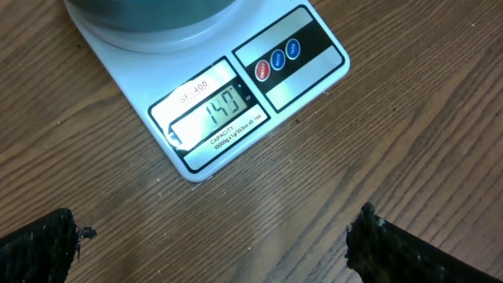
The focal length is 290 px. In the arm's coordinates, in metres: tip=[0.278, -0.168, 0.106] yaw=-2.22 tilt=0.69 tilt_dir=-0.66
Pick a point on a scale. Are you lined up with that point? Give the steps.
Scale: at (216, 77)
Where the gripper would land if it went straight down: (215, 208)
Gap right in the image: about -0.001 m
Gap up in the image: about 0.090 m
Image right, in the arm's axes = (cos(yaw), sin(yaw)) = (cos(-2.22), sin(-2.22)) = (-0.605, -0.797)
Image up, in the arm's axes = (-sin(yaw), cos(yaw)) = (0.797, -0.605)
Move = gap right * image right + gap up * image up = -0.001 * (-0.605, -0.797) + 0.090 * (0.797, -0.605) = (0.072, -0.054) m
New position = tip + move = (0.278, -0.168) + (0.072, -0.054) = (0.350, -0.222) m
Length of the move = sqrt(0.072^2 + (-0.054)^2) = 0.090 m
Lined up (within 0.02 m)? 0.090 >= 0.02, so no
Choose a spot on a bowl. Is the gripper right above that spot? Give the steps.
Bowl: at (161, 11)
Where the gripper would land if it went straight down: (215, 208)
Gap right in the image: about -0.029 m
Gap up in the image: about 0.099 m
Image right, in the arm's axes = (cos(yaw), sin(yaw)) = (cos(-2.22), sin(-2.22)) = (-0.605, -0.797)
Image up, in the arm's axes = (-sin(yaw), cos(yaw)) = (0.797, -0.605)
Move = gap right * image right + gap up * image up = -0.029 * (-0.605, -0.797) + 0.099 * (0.797, -0.605) = (0.096, -0.037) m
New position = tip + move = (0.278, -0.168) + (0.096, -0.037) = (0.374, -0.205) m
Length of the move = sqrt(0.096^2 + (-0.037)^2) = 0.103 m
Lined up (within 0.02 m)? 0.103 >= 0.02, so no
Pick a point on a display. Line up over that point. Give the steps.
Display: at (224, 105)
Where the gripper would land if it went straight down: (215, 208)
Gap right in the image: about 0.005 m
Gap up in the image: about 0.071 m
Image right, in the arm's axes = (cos(yaw), sin(yaw)) = (cos(-2.22), sin(-2.22)) = (-0.605, -0.797)
Image up, in the arm's axes = (-sin(yaw), cos(yaw)) = (0.797, -0.605)
Move = gap right * image right + gap up * image up = 0.005 * (-0.605, -0.797) + 0.071 * (0.797, -0.605) = (0.054, -0.047) m
New position = tip + move = (0.278, -0.168) + (0.054, -0.047) = (0.332, -0.215) m
Length of the move = sqrt(0.054^2 + (-0.047)^2) = 0.072 m
Lined up before moving (within 0.02 m)? 0.072 >= 0.02, so no
